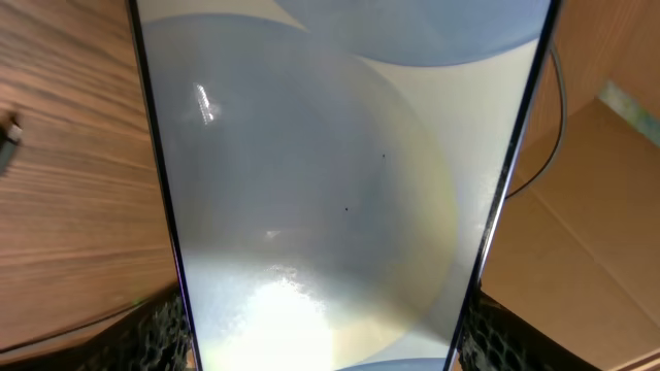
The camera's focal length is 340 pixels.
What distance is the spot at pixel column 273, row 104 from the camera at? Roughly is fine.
approximately 65 mm
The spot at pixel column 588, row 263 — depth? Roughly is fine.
approximately 662 mm
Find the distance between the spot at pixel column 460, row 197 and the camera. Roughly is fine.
approximately 74 mm
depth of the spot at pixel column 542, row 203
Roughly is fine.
approximately 713 mm
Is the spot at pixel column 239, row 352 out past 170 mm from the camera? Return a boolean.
false
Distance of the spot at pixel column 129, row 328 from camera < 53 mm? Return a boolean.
false
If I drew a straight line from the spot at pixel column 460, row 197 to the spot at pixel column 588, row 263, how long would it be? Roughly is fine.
approximately 777 mm
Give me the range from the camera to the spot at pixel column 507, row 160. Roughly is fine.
approximately 71 mm
